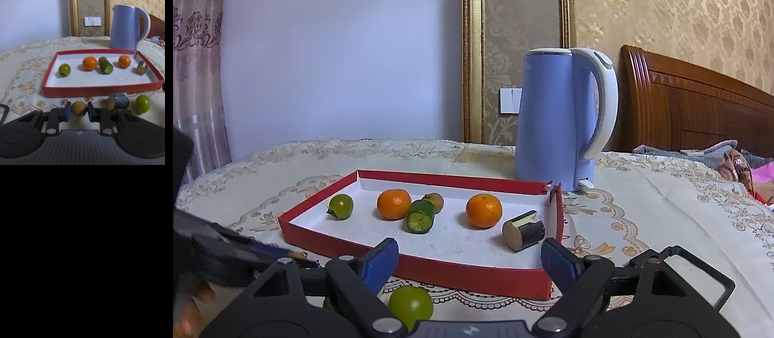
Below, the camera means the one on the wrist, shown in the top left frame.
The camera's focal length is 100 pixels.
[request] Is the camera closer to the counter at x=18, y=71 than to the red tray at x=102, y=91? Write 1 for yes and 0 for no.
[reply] 0
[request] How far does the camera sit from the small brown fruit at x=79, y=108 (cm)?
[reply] 13.4 centimeters
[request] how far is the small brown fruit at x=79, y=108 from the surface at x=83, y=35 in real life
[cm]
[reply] 88.3 centimeters
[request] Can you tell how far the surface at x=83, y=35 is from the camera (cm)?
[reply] 86.3 centimeters
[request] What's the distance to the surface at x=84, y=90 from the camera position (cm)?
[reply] 19.4 centimeters
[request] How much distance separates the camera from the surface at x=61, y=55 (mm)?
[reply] 336 millimeters
